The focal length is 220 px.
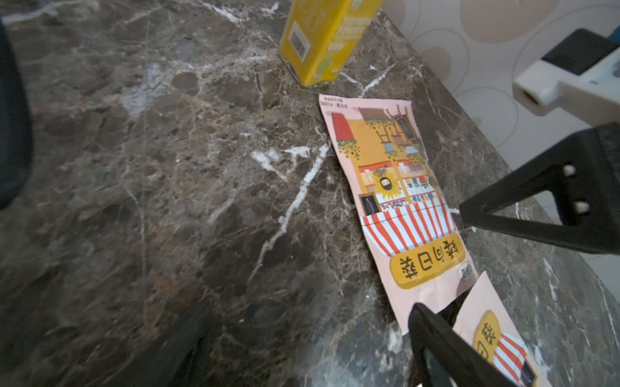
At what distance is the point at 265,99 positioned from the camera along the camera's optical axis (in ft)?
0.53

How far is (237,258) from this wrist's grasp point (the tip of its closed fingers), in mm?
46

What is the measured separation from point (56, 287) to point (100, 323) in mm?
21

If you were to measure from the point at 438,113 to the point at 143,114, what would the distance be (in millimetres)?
297

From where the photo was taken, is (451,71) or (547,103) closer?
(547,103)

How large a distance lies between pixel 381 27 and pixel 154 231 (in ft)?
1.11

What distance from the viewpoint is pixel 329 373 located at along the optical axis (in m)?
0.11

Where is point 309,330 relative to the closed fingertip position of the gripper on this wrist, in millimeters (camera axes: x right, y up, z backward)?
(1, -19, -22)

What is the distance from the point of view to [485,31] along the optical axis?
305mm

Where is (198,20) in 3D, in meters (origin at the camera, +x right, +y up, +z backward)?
(-0.081, 0.121, -0.161)

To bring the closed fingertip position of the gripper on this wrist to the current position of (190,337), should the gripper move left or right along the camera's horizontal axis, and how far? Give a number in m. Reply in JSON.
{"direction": "left", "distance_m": 0.043}

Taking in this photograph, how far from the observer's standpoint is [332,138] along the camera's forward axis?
6.83 inches

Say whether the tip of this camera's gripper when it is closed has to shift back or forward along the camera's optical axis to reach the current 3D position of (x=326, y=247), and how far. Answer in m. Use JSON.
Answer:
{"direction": "forward", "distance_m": 0.044}

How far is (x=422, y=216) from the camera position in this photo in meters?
0.18

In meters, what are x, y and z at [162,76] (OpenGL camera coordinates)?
(-0.089, 0.067, -0.133)

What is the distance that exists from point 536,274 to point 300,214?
0.903ft

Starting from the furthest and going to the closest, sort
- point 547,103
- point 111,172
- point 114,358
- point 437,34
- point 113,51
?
point 437,34
point 547,103
point 113,51
point 111,172
point 114,358

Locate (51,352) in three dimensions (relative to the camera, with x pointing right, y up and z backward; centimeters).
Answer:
(-9.2, -5.4, -7.8)

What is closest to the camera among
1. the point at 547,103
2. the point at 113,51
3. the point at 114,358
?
the point at 114,358

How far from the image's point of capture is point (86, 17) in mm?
127

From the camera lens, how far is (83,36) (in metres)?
0.12

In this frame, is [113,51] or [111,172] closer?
[111,172]

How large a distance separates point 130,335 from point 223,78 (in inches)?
5.71

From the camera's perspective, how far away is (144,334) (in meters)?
0.09

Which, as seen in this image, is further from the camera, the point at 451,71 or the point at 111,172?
the point at 451,71

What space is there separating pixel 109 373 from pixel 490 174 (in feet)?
1.20

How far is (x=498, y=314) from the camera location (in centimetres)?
17.4
